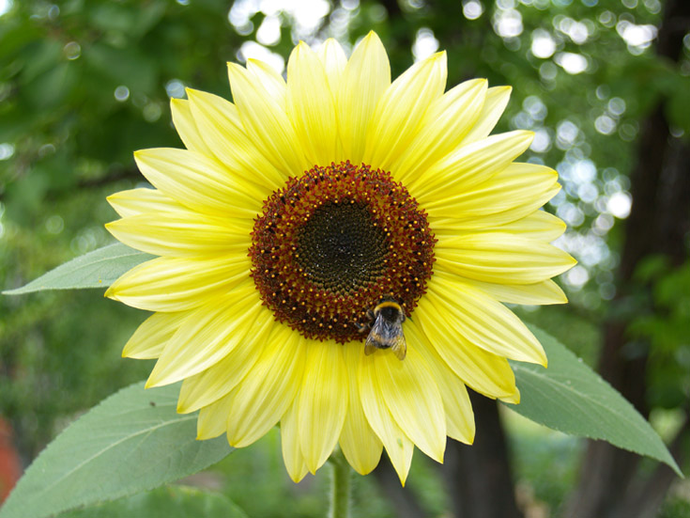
Is the yellow petal seen at [182, 233]'s width under 3 centimeters? Write 1 for yes and 0 for no.
1
Please tell me how long the yellow petal seen at [182, 233] is. (in cm)
Roughly 4.2 centimeters
what's the real distance the yellow petal seen at [182, 233] to the bumblebee seen at [385, 328]
(in cm)
Roughly 6.6 centimeters
How far away does the bumblebee sit from the point where this was shot? (in cm)
Roughly 28.2 centimeters
